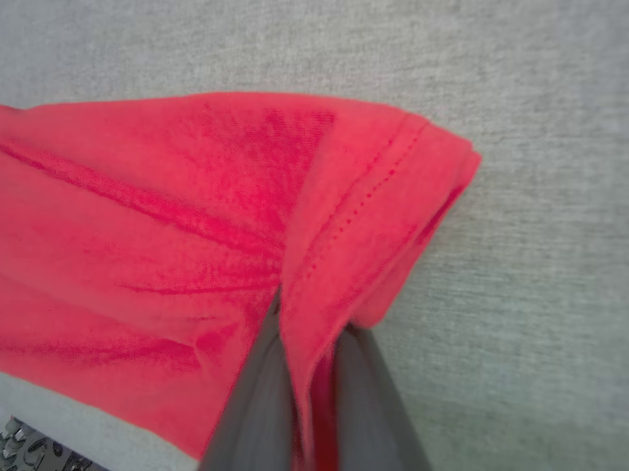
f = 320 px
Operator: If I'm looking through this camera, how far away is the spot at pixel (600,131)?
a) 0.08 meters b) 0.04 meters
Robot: a) 0.08 meters
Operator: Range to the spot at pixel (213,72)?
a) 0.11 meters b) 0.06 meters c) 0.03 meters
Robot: a) 0.11 meters
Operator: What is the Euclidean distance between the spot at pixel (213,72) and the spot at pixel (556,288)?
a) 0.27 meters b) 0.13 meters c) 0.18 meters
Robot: b) 0.13 meters
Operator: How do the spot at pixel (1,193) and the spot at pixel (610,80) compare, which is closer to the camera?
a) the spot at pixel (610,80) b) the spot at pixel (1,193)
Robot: a) the spot at pixel (610,80)
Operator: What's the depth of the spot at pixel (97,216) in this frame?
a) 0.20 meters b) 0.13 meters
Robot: b) 0.13 meters
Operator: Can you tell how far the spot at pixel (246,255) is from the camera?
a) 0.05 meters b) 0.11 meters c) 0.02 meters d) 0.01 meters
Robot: b) 0.11 meters
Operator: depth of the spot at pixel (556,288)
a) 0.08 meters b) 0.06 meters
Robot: a) 0.08 meters
